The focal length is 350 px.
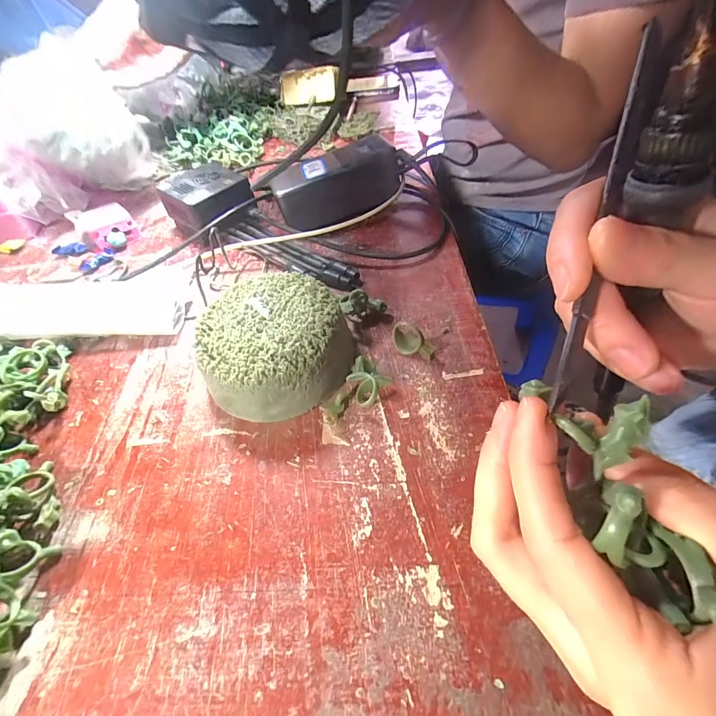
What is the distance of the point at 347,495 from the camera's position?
0.203 metres

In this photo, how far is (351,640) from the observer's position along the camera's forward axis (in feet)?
0.528

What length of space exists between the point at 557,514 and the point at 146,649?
0.194 m

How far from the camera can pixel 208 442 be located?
23.4cm

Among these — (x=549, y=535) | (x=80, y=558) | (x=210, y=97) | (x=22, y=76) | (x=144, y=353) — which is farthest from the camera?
(x=210, y=97)

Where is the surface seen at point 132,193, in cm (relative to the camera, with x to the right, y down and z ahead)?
(-31.1, -22.8, 48.8)

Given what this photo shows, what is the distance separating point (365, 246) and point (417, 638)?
1.034 ft

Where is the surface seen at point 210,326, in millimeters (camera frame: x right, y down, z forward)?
(-101, -22, 243)

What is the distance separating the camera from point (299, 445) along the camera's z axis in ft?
0.741

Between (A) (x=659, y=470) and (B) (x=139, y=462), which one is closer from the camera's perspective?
(A) (x=659, y=470)

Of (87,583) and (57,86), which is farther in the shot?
(57,86)

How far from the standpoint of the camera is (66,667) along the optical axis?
164 mm

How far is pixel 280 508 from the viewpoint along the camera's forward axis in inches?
7.95

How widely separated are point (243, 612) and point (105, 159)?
1.515 ft

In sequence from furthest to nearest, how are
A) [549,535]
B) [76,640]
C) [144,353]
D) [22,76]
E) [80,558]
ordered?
1. [22,76]
2. [144,353]
3. [80,558]
4. [76,640]
5. [549,535]

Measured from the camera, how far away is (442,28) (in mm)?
328

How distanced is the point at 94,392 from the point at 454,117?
632 millimetres

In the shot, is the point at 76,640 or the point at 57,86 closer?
the point at 76,640

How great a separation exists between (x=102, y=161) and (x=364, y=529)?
465 millimetres

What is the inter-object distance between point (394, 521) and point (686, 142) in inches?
7.60

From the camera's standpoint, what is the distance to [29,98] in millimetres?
384

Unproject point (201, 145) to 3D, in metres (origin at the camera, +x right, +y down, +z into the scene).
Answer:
(-0.234, -0.318, 0.529)

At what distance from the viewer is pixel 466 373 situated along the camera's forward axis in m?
0.250
